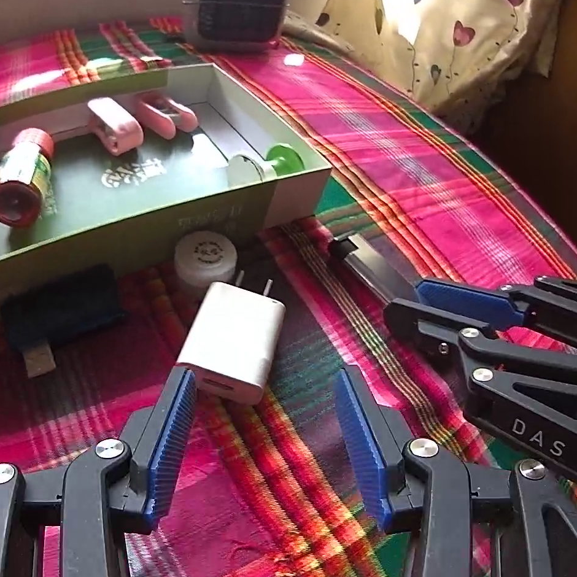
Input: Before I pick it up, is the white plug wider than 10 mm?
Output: yes
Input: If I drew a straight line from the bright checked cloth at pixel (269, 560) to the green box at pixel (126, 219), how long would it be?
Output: roughly 139 mm
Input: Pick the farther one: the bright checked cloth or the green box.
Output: the green box
